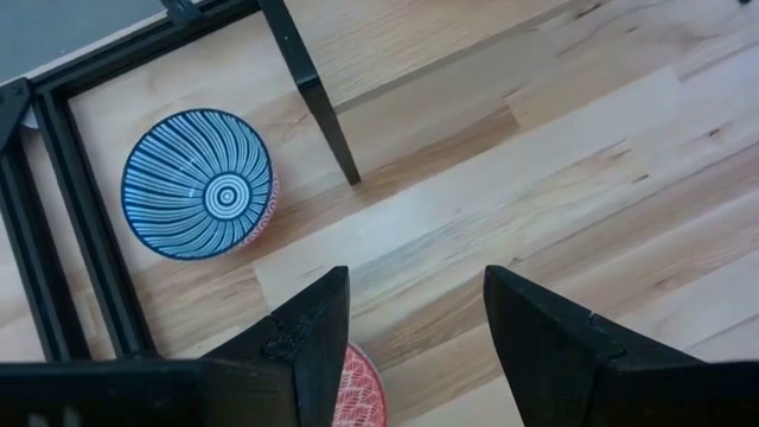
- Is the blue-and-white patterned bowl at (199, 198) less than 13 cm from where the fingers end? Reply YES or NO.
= NO
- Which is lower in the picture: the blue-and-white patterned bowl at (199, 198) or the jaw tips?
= the jaw tips
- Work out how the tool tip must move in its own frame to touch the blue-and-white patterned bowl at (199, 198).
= 17.7 cm left; 4.7 cm down; 23.5 cm forward
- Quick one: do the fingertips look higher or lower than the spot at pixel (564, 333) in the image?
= higher
